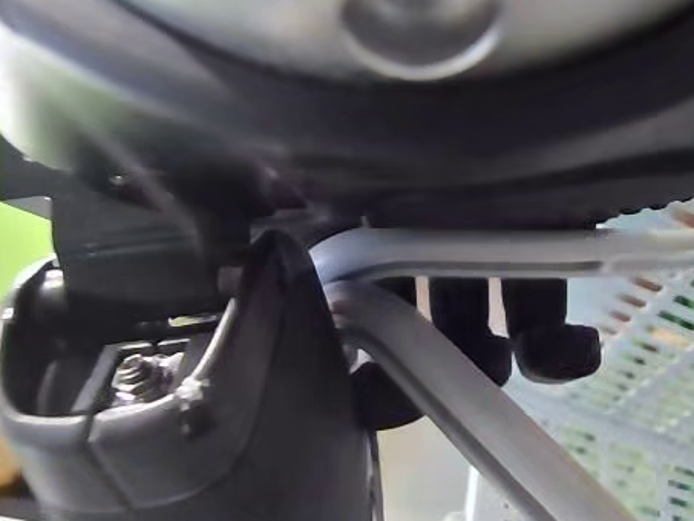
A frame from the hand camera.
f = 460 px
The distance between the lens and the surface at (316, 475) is 0.068 meters.
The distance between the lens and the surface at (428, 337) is 0.088 meters.
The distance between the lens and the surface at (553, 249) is 0.088 meters.
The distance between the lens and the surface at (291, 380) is 0.064 meters.
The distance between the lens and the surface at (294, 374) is 0.064 meters.
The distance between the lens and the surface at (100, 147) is 0.059 meters.
